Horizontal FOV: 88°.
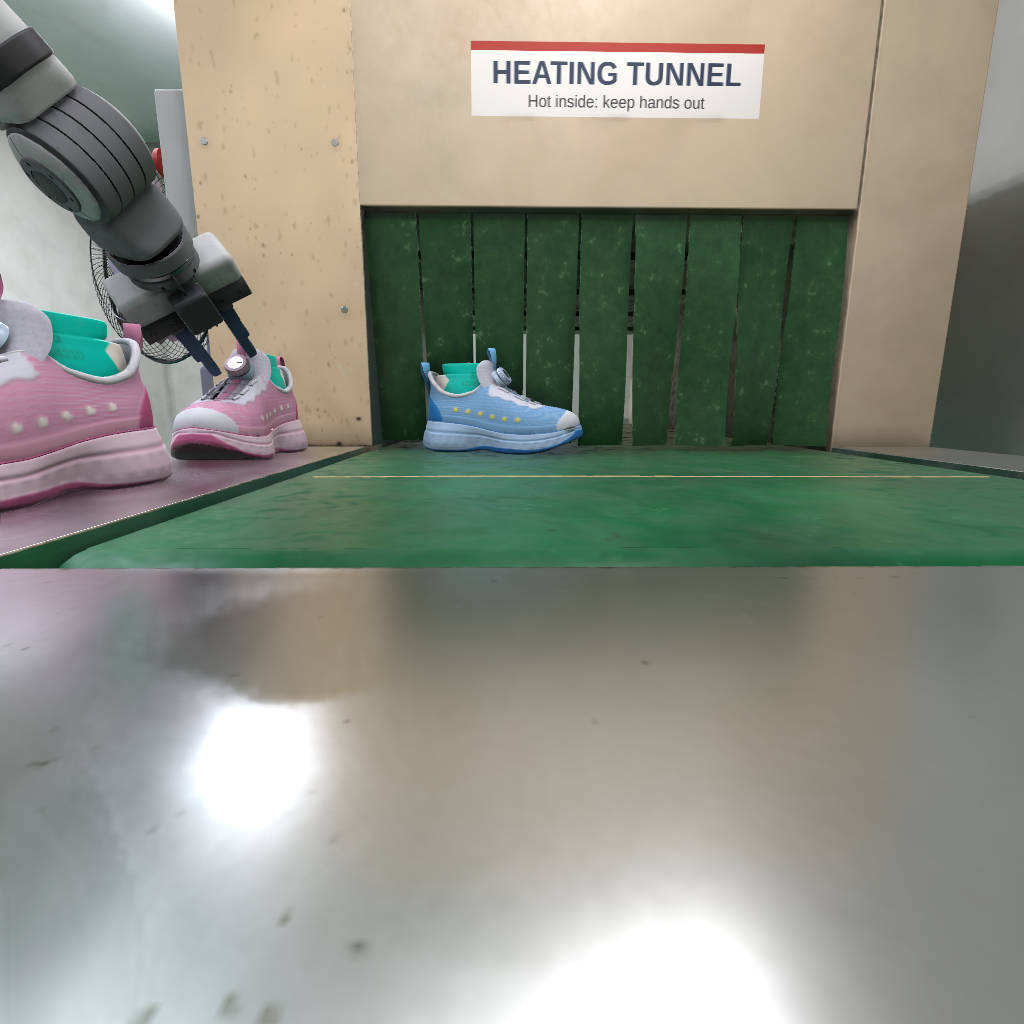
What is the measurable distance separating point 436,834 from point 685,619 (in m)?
0.10

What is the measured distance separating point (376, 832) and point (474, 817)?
0.01m

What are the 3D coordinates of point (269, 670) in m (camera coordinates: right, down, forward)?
(-0.058, 0.038, 0.127)

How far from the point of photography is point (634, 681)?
12.3 cm

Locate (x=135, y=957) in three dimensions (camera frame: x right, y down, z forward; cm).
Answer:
(-4.3, 5.1, 6.1)

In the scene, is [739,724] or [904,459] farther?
[904,459]

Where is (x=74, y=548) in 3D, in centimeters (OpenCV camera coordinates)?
(-21.8, 1.8, 26.4)

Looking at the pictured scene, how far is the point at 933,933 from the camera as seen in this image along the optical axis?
6.4 cm

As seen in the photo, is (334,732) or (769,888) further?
(334,732)

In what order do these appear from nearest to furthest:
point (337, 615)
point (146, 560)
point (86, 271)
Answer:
point (337, 615)
point (146, 560)
point (86, 271)

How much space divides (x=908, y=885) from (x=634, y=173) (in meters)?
0.87

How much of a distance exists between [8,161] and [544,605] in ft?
14.46

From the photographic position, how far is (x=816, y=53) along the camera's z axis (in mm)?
725

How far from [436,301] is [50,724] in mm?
799

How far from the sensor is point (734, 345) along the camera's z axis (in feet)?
3.87

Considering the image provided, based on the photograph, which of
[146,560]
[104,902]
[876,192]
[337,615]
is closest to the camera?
[104,902]

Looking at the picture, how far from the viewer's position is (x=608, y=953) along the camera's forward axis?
62 millimetres

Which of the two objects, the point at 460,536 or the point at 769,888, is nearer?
the point at 769,888

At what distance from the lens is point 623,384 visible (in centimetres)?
82.1

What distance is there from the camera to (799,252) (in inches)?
30.96

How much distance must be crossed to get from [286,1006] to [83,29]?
14.376 ft

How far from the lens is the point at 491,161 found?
0.74m

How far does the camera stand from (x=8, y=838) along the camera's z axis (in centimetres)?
7.8
